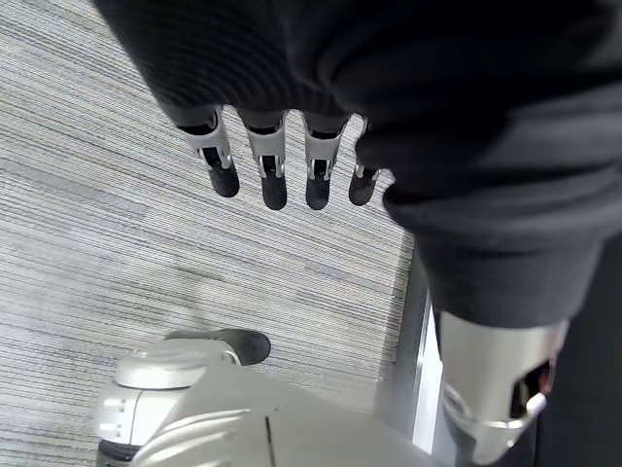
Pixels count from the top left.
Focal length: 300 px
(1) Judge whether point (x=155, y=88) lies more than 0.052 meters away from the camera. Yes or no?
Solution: yes
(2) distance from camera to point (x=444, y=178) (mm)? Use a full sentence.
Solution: The camera sees point (x=444, y=178) at a depth of 52 millimeters.
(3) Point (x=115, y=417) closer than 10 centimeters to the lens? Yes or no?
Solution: no
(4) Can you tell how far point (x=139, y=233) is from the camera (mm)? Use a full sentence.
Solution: Point (x=139, y=233) sits 493 millimeters from the camera.
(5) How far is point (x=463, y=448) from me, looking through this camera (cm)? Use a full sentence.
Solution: The distance between the lens and point (x=463, y=448) is 8.6 centimeters.
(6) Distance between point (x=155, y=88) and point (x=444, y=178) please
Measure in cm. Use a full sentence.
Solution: Point (x=444, y=178) lies at a distance from point (x=155, y=88) of about 7.8 centimeters.
